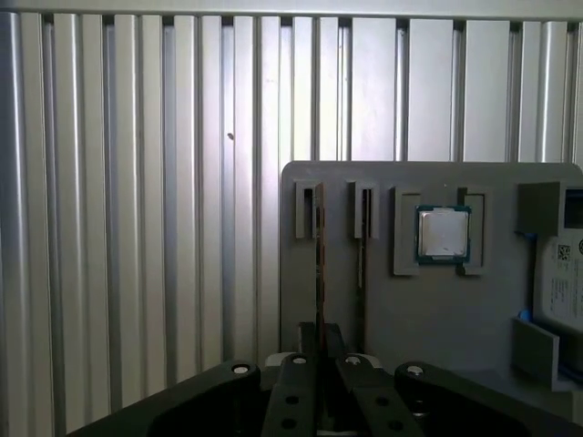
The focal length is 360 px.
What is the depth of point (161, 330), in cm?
24.6
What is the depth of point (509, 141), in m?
0.24
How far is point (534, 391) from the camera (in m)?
0.25
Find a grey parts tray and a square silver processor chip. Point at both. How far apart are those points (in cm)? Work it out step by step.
Grey parts tray: at (440, 314), depth: about 24.2 cm
Square silver processor chip: at (442, 231), depth: about 22.7 cm
Gap across the image: about 5.6 cm
Depth gap = 24.2 - 22.7 = 1.5 cm
Straight-line distance = sqrt(gap across the image^2 + depth gap^2) = sqrt(5.6^2 + 1.5^2) = 5.8 cm
